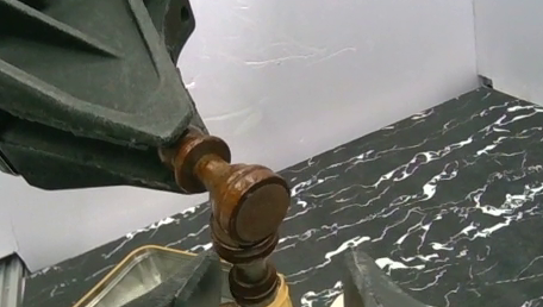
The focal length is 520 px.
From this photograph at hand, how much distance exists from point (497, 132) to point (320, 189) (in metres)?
0.24

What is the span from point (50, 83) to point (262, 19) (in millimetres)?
566

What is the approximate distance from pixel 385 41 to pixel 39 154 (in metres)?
0.67

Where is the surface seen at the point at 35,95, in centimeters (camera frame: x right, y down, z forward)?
(-5.9, -1.4, 13.6)

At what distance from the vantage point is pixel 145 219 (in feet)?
2.29

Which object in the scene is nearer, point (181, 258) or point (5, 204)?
point (181, 258)

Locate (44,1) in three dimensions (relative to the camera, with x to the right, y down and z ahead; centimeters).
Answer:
(-7.0, -4.6, 16.8)

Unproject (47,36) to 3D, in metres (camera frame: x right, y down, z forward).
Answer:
(-0.062, -0.032, 0.151)

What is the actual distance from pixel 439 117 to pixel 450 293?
0.35m

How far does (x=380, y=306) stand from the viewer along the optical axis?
0.309 ft

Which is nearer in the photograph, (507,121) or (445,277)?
(445,277)

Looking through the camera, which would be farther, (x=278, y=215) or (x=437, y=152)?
(x=437, y=152)

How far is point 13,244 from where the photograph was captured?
26.58 inches

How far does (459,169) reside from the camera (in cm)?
60.7

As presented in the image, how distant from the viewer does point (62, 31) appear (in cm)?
14.8

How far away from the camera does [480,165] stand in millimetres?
603

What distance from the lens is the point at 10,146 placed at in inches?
6.49

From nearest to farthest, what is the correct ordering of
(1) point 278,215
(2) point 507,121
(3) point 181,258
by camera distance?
(1) point 278,215, (3) point 181,258, (2) point 507,121

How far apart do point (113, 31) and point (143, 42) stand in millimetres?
12

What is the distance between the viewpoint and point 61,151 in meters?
0.16

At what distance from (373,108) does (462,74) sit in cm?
17.3

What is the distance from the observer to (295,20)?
701 mm

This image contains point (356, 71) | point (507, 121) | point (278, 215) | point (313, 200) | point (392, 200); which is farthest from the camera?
point (356, 71)
